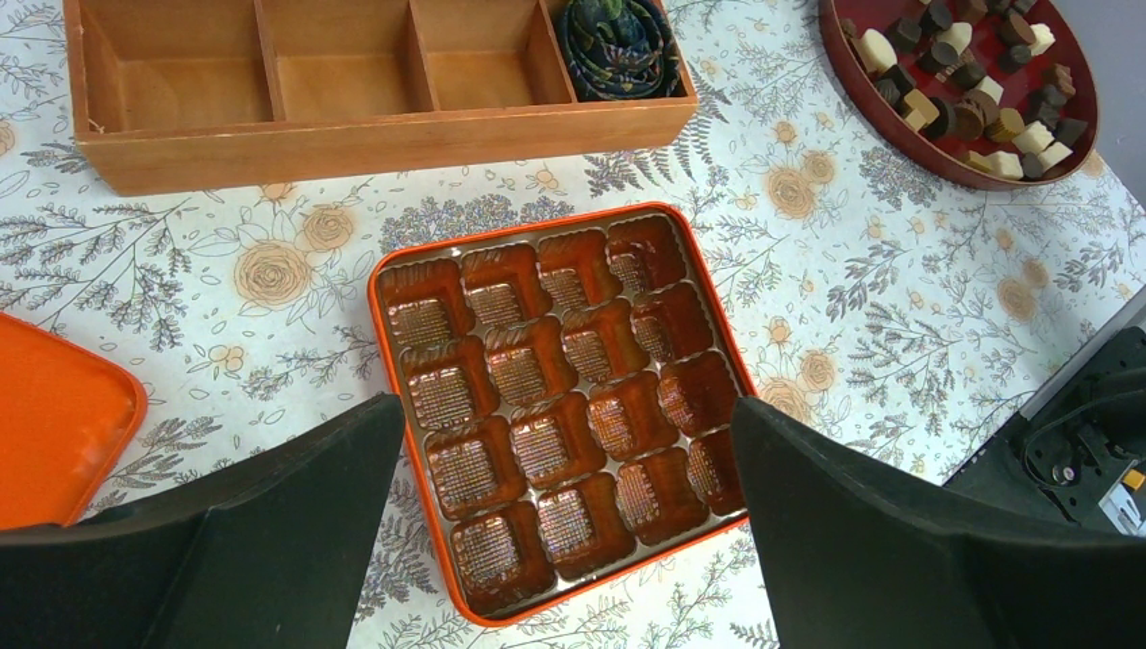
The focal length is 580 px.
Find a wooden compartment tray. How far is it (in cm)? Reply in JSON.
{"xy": [237, 93], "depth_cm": 34.5}
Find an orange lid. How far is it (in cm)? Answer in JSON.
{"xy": [73, 402], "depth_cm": 27.5}
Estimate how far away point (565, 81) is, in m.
0.361
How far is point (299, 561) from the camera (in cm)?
9.3
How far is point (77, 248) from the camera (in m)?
0.299
